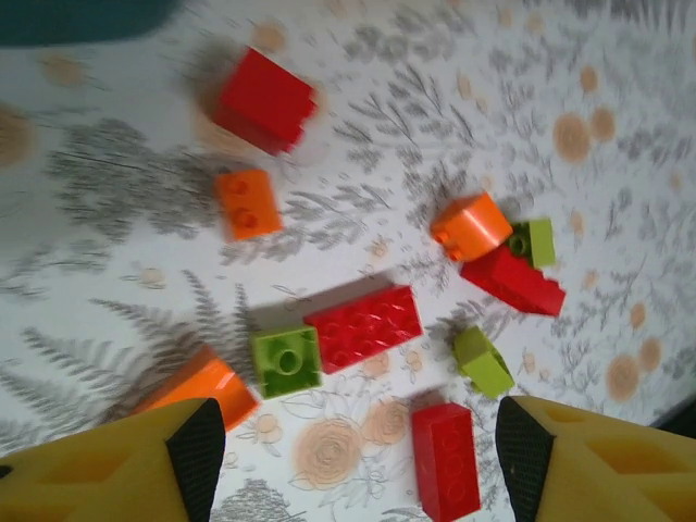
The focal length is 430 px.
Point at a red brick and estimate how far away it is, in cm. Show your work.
Position in the image: (446, 458)
Endpoints: (414, 465), (475, 460)
Apparent size = √((475 - 414)² + (465 - 460)²) = 61 px
True size ≈ 3.7 cm
Distance from the camera = focal length · true size / apparent size = 430 · 3.7 / 61 = 26.1 cm
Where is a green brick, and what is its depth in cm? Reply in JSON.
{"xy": [286, 360], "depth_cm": 21.7}
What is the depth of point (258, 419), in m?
0.230
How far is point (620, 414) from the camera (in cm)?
35.0
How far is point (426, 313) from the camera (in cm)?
27.5
